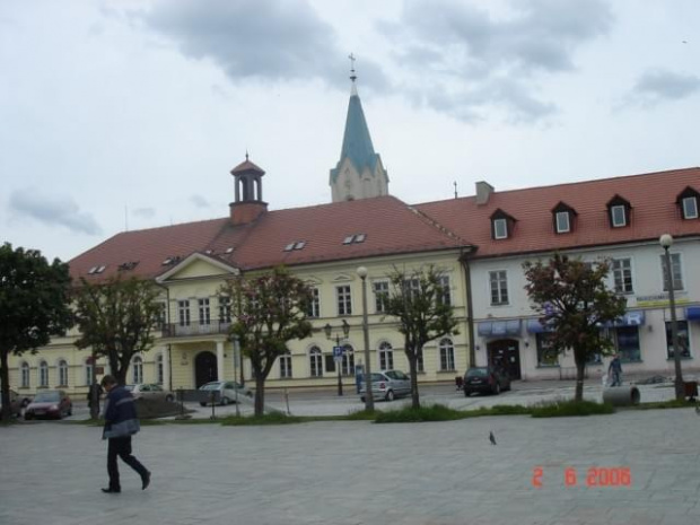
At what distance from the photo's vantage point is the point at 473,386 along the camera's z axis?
37406 millimetres

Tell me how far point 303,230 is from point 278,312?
26589 mm

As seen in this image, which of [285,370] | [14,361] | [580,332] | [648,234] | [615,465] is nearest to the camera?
[615,465]

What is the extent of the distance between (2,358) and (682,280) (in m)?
33.1

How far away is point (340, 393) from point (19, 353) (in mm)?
16748

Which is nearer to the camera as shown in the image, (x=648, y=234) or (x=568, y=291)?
(x=568, y=291)

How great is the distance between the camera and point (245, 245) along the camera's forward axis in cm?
5566

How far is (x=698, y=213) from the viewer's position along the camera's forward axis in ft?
143

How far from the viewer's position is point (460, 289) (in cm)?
4756

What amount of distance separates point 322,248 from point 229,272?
617cm

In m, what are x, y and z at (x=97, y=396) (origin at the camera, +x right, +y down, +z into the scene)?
(-10.63, 5.66, 35.12)

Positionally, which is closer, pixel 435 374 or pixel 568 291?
pixel 568 291

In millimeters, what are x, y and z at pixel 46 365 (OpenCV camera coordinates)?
(-22202, 7525, 61094)

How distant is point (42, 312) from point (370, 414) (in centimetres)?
1805

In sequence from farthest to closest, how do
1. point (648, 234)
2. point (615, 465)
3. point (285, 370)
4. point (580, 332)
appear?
point (285, 370)
point (648, 234)
point (580, 332)
point (615, 465)

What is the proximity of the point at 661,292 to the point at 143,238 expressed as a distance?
123 ft

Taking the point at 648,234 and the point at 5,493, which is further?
the point at 648,234

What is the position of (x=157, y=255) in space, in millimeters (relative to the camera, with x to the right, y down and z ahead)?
(-13767, -484, 59656)

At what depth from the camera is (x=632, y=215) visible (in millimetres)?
45469

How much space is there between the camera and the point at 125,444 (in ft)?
41.0

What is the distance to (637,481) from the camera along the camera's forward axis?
11031mm

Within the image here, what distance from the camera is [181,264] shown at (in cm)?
5462

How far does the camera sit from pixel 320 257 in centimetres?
5094
